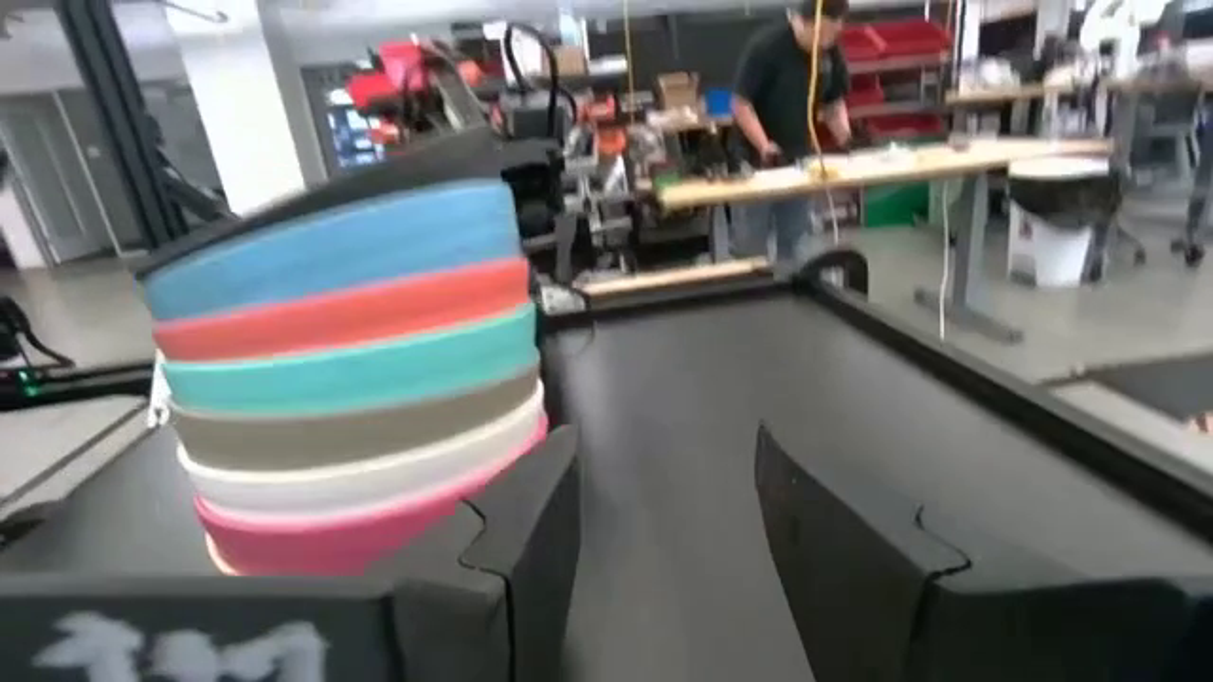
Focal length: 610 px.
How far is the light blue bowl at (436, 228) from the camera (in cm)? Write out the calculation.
True size ≈ 12.5 cm
Edges: (144, 287), (514, 213)
Apparent size = √((514 − 144)² + (287 − 213)²) = 377 px
Depth = focal length × true size / apparent size = 610 × 12.5 / 377 = 20.2 cm
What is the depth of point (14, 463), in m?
2.529
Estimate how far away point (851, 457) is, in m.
0.418
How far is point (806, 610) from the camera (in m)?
0.084
